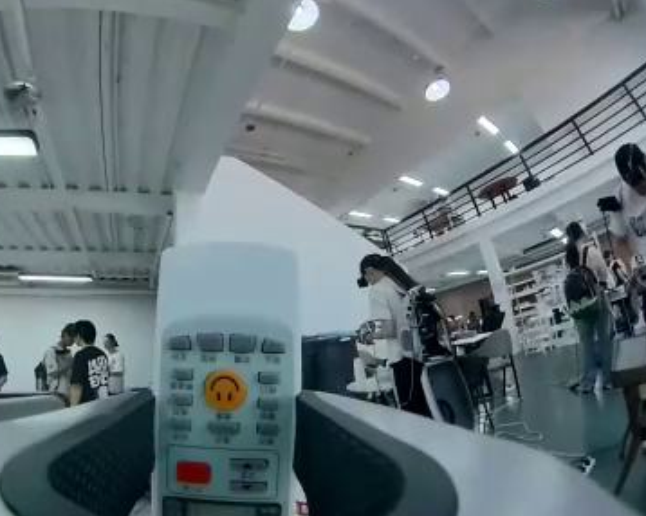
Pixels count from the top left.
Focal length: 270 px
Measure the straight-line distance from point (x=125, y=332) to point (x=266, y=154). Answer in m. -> Around 5.662 m.
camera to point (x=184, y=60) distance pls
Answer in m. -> Around 1.217 m.
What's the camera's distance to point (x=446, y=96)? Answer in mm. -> Around 5879 mm.
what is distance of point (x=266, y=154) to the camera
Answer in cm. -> Around 708.2 cm.
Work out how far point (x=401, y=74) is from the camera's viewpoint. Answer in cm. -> Around 574.4 cm.
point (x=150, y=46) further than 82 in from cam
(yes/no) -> No.
